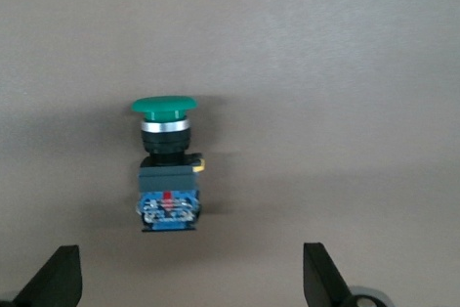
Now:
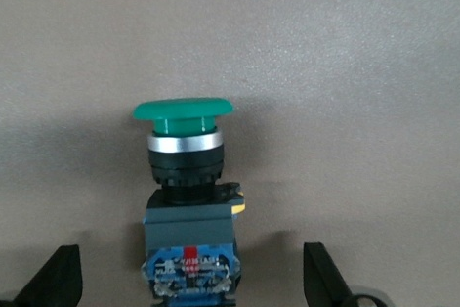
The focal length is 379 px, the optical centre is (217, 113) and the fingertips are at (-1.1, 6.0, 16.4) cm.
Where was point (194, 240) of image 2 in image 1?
[169, 187]
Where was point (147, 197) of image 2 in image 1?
[140, 160]
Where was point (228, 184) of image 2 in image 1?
[192, 154]
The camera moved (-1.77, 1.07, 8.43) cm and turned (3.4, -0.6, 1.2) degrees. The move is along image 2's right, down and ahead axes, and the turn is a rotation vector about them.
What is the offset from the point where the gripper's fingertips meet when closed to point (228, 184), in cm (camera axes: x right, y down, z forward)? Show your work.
Match in image 1: (192, 154)
Lens distortion: small
Corrected for the turn = (192, 154) rotated by (-3.4, 0.6, -1.2) degrees = (197, 177)
Parallax in x = 197 − 228 = -31 px
Pixels from centre = 197 − 217 = -20 px
Depth = (focal length × move right − pixels from centre × move ahead) ÷ parallax = (379 × (-1.77) − (-20) × 8.43) ÷ (-31) = (-670.83 − (-168.6)) ÷ (-31) = -502.23 ÷ (-31) = 16.2 cm
Right of the camera = (x − centre x) × depth ÷ focal length = (228 − 217) × 16.2 ÷ 379 = 0.5 cm
Down from the camera = (y − centre y) × depth ÷ focal length = (184 − 113) × 16.2 ÷ 379 = 3.0 cm
From the fingertips = (right, down, depth) − fingertips = (0.5, 3.0, 16.2) − (-1.1, 6.0, 16.4) = (1.6, -3.0, -0.2) cm
Between the fingers? no
